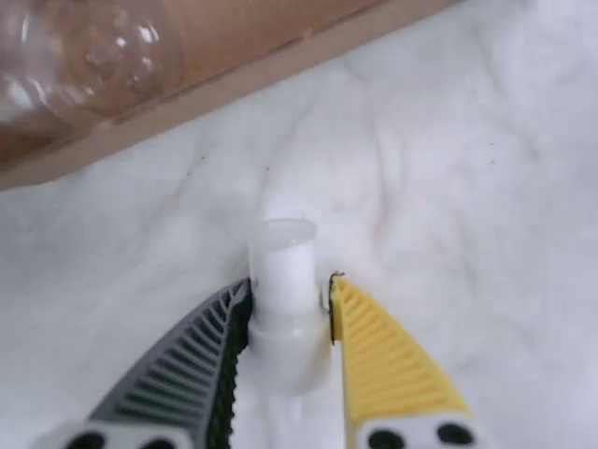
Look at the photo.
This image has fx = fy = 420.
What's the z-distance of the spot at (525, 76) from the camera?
14.4cm
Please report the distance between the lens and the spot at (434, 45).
14.0cm
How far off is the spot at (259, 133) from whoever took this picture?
13.8cm
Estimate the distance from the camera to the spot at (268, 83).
13.6cm
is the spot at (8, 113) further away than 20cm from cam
no
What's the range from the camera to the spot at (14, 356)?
13.8cm
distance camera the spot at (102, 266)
13.8cm
